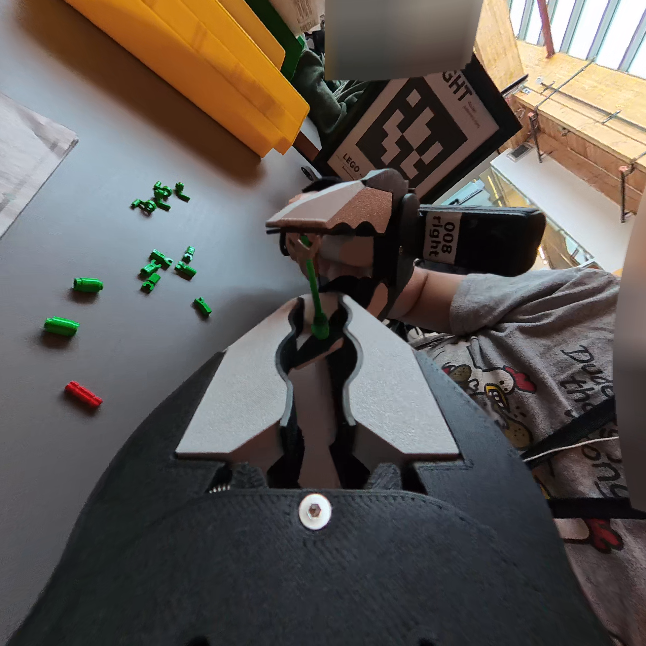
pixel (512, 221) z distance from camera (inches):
6.9
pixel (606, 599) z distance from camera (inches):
8.5
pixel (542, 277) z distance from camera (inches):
13.5
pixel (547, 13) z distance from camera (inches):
186.6
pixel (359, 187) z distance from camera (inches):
5.6
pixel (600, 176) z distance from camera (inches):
186.1
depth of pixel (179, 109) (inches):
12.6
